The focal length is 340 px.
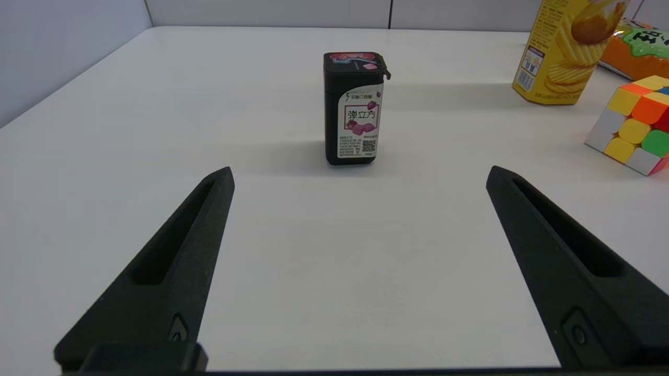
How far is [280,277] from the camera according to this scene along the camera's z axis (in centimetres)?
21.6

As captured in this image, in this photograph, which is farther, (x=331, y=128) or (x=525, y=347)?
(x=331, y=128)

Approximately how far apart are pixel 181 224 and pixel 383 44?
1.701ft

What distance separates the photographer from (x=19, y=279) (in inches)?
8.43

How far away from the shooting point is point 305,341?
0.187m

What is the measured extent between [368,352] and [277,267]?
7.8 centimetres

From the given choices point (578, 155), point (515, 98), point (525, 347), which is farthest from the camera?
point (515, 98)

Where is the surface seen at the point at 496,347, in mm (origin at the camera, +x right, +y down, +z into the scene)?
(86, 85, 183)

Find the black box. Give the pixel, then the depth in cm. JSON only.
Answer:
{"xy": [355, 107], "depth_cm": 25.6}

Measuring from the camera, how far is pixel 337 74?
0.240 metres

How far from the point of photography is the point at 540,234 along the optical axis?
94mm

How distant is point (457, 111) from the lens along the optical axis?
0.380m

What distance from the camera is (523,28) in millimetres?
610

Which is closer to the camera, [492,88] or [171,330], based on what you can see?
[171,330]

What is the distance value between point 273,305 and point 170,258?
4.91 inches

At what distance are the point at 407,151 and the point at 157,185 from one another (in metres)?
0.223

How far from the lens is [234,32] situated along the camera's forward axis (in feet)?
1.890

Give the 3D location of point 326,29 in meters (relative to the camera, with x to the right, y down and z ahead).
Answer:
(-0.023, -0.287, 0.589)
